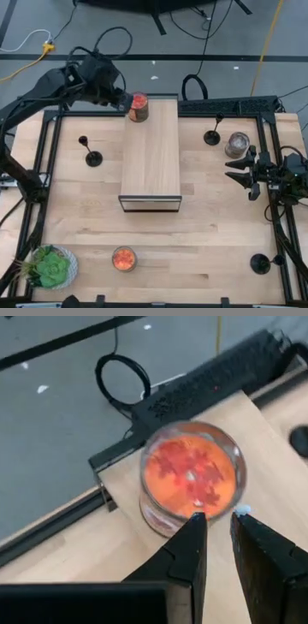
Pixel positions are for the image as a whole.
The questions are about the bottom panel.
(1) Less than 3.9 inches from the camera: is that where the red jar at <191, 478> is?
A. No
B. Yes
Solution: A
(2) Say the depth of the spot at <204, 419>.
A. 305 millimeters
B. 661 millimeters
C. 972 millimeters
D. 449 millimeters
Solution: A
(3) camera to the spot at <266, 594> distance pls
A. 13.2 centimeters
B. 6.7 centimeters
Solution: B
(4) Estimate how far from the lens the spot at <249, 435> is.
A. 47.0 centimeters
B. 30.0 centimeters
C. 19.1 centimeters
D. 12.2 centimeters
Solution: B
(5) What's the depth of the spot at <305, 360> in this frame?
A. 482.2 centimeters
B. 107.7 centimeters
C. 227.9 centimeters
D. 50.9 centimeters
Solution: D
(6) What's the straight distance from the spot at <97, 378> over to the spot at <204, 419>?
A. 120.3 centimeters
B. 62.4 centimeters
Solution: A
